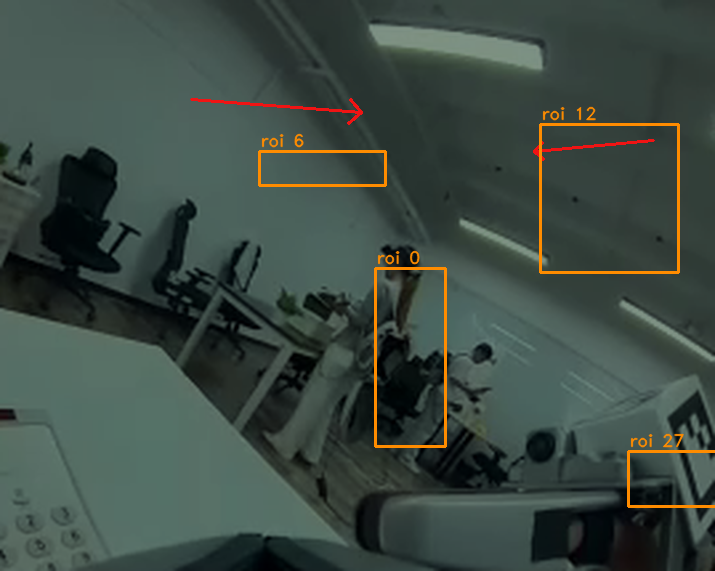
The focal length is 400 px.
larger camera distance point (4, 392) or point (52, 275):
point (52, 275)
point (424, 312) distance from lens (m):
5.74
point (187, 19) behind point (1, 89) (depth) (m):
0.90
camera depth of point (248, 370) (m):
3.88
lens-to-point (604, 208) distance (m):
4.23
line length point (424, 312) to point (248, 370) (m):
2.79
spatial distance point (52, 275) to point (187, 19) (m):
2.34
